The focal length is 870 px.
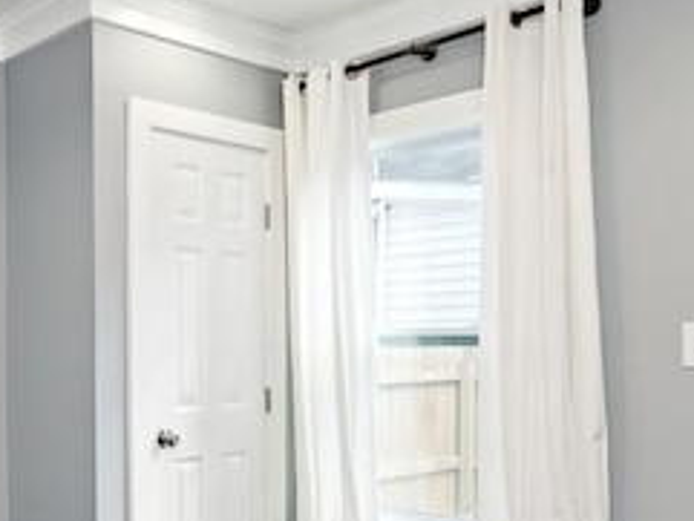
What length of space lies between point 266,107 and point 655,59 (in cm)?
142

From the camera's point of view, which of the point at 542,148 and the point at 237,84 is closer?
the point at 542,148

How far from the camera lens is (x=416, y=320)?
3.59 metres

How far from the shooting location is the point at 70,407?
9.89 feet

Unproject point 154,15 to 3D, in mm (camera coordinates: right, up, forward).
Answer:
(-716, 891, 3225)

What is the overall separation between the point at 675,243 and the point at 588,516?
849 mm

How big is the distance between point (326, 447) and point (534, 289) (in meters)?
0.99

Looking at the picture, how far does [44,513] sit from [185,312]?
3.09 feet

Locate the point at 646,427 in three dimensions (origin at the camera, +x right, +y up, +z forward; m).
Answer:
(0.87, -0.52, 2.88)

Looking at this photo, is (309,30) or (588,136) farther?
(309,30)

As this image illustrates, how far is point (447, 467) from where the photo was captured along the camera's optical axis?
11.8ft

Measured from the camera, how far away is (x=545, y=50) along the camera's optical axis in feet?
9.92

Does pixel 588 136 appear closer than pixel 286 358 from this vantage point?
Yes

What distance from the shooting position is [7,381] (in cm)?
329

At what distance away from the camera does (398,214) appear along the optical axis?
3.67 m

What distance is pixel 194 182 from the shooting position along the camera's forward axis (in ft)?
11.0

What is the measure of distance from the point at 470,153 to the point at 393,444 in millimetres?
1166

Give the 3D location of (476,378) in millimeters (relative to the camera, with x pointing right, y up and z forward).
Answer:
(466, -463, 3508)

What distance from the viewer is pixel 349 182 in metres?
3.44

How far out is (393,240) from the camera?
3673mm

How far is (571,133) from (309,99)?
3.47 ft
